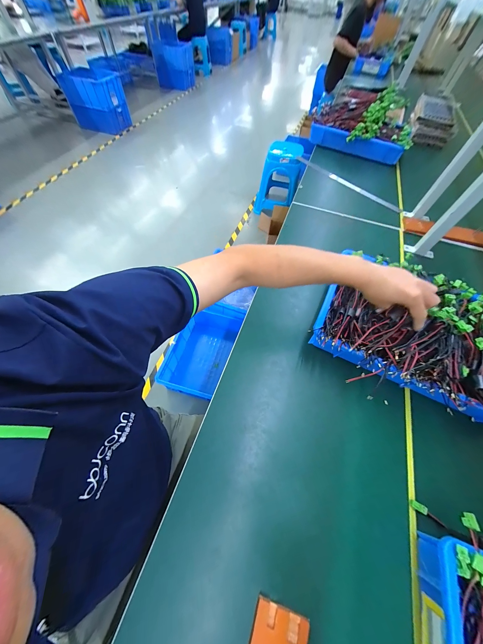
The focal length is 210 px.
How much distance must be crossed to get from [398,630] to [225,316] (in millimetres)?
1032

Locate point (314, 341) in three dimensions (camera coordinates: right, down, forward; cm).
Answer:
(17.1, 4.4, 49.0)

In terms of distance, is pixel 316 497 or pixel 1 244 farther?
pixel 1 244

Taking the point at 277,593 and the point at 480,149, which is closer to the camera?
the point at 277,593

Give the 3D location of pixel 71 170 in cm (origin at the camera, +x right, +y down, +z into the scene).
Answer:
(-155.1, -138.6, 192.5)

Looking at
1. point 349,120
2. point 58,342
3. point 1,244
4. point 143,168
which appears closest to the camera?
point 58,342

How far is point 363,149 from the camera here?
95.6 centimetres

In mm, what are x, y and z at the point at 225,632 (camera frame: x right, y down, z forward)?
(-22, 424, 287)

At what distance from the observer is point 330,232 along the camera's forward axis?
2.691 ft

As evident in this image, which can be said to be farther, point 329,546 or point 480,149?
point 480,149

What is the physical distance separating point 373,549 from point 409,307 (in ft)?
1.305

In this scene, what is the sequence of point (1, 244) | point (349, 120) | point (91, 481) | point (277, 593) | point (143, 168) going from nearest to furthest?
point (91, 481) → point (277, 593) → point (349, 120) → point (1, 244) → point (143, 168)

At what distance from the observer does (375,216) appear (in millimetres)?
841

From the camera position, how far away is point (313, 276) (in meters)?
0.373

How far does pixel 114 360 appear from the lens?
19.5 centimetres

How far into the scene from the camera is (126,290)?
0.734 ft

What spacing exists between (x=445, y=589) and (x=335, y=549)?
13.3cm

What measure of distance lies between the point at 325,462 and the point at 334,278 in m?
0.339

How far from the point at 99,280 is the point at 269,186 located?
7.040ft

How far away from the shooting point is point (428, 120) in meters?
1.034

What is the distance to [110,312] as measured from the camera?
20.4 centimetres

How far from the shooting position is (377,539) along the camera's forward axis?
339 mm

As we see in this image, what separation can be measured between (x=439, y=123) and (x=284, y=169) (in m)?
0.925
